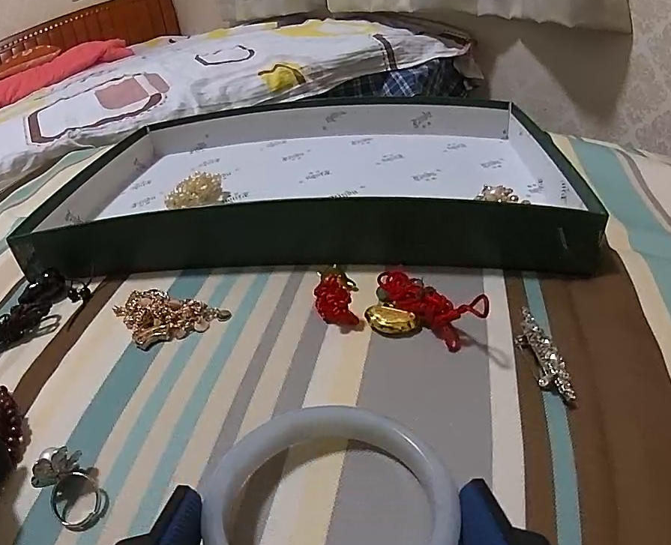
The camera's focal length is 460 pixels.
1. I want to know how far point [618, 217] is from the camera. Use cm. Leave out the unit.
26
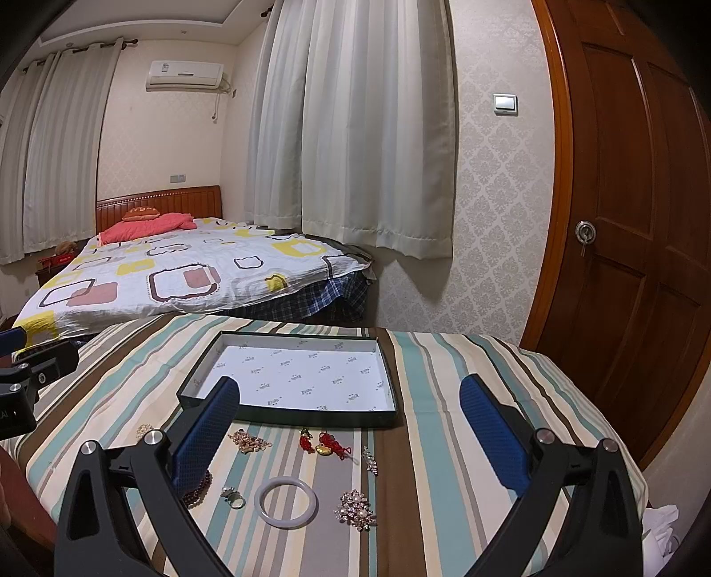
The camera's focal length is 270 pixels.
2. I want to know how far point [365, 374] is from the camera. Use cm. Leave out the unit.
48
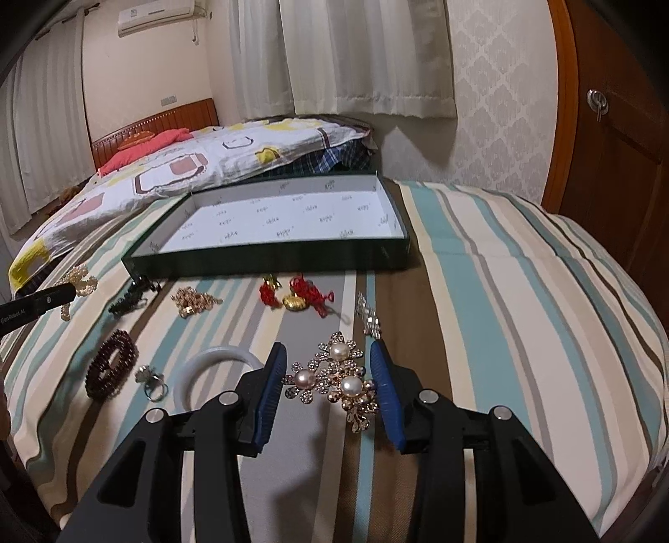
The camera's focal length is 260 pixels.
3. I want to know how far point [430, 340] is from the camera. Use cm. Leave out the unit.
17
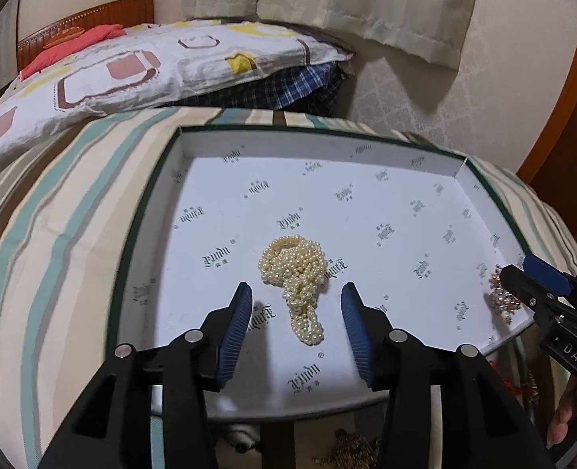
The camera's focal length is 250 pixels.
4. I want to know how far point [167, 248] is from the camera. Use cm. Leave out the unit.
15
